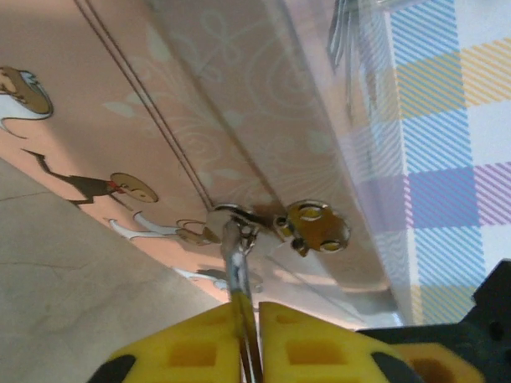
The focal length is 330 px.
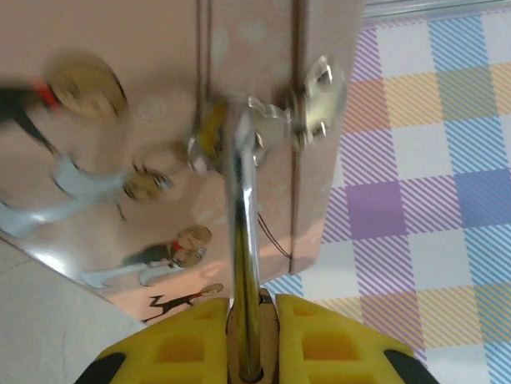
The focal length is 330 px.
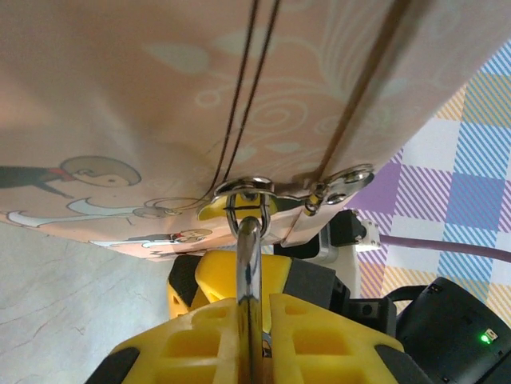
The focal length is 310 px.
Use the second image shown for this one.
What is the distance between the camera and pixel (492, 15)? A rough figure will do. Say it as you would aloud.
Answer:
Twenty-two inches
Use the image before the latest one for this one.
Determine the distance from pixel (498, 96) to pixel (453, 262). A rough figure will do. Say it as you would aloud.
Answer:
Eleven inches
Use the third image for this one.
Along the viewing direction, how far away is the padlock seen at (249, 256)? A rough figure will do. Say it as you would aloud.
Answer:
Three inches
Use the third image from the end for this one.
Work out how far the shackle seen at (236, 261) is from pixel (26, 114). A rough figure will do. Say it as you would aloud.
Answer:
Two inches
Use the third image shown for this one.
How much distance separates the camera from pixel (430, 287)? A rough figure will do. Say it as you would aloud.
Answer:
Nine inches
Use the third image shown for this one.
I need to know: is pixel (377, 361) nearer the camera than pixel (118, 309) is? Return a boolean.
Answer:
True
